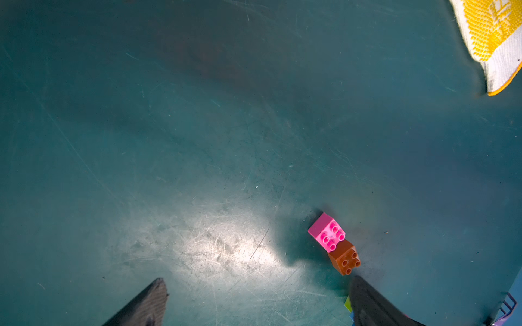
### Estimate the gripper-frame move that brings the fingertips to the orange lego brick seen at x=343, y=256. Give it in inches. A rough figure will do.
right: 4 inches, down: 4 inches, forward: 4 inches

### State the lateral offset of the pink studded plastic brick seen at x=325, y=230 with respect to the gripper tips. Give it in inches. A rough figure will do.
right: 3 inches

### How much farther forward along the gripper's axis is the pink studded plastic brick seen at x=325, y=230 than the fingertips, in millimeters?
100 millimeters

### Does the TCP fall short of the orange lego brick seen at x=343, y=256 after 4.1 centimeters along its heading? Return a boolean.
true

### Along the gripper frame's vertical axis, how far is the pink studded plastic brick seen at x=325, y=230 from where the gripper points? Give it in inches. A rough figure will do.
down: 3 inches

